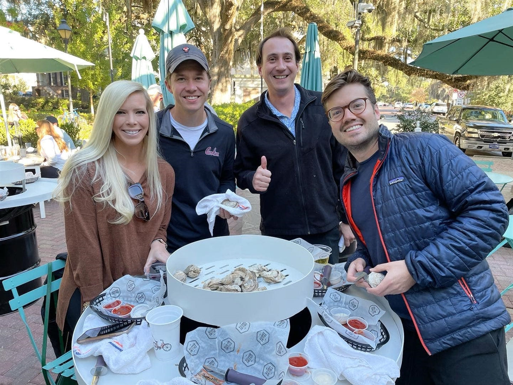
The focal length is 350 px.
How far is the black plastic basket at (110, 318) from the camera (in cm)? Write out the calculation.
Endpoints: (94, 297), (139, 324)
Real size: about 23.2 cm
Apparent size = sqrt((139 - 94)^2 + (324 - 297)^2) = 52 px
Depth = focal length * real size / apparent size = 350 * 23.2 / 52 = 156.2 cm
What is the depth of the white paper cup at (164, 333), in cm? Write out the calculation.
Endpoints: (165, 305), (159, 360)
Real size: about 22.5 cm
Apparent size = sqrt((165 - 159)^2 + (360 - 305)^2) = 55 px
Depth = focal length * real size / apparent size = 350 * 22.5 / 55 = 143.2 cm
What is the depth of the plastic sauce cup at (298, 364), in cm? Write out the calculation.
Endpoints: (298, 353), (298, 376)
Real size: about 9.0 cm
Apparent size = 376 - 353 = 23 px
Depth = focal length * real size / apparent size = 350 * 9.0 / 23 = 137.0 cm
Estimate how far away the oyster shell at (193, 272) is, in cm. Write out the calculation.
Endpoints: (183, 271), (201, 271)
Real size: about 8.6 cm
Apparent size = 201 - 183 = 18 px
Depth = focal length * real size / apparent size = 350 * 8.6 / 18 = 167.2 cm
